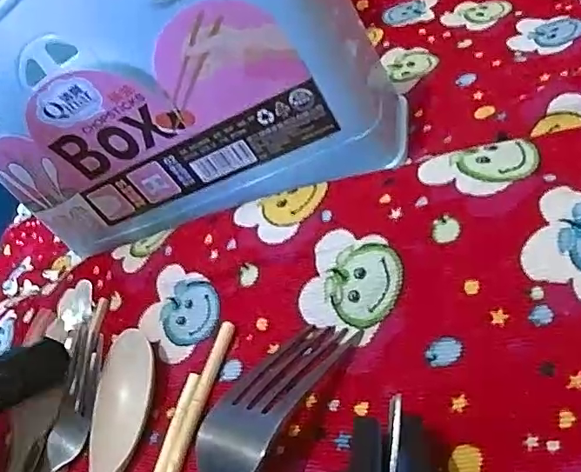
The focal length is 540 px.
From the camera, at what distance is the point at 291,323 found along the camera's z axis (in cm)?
17.0

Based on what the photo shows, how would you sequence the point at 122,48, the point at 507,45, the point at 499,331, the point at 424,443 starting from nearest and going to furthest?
the point at 424,443 < the point at 499,331 < the point at 122,48 < the point at 507,45

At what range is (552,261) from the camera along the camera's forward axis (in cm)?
12.6

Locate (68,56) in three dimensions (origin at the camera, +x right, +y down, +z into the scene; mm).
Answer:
(-84, -67, 179)

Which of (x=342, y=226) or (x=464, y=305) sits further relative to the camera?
(x=342, y=226)

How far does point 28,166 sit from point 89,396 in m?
0.108

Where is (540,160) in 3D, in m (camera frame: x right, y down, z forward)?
(0.076, -0.025, 0.150)

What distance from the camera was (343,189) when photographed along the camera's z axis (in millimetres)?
185

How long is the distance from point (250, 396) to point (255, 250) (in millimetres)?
65

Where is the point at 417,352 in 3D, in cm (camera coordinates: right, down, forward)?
(3.3, 3.0, 13.4)

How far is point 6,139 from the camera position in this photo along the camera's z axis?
0.215 meters

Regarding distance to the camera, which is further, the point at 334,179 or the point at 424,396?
the point at 334,179

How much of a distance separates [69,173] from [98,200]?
1.9 cm

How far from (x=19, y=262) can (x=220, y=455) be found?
1.058 ft

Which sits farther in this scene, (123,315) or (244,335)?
(123,315)

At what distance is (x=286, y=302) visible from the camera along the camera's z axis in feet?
0.573

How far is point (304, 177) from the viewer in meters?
0.210

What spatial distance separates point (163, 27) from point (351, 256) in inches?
3.96

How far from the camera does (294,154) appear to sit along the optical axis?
20.4cm

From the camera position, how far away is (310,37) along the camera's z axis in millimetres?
173

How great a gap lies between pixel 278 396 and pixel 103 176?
13.4cm

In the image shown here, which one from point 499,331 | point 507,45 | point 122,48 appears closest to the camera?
point 499,331

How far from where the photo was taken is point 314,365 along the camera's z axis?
14.7 centimetres
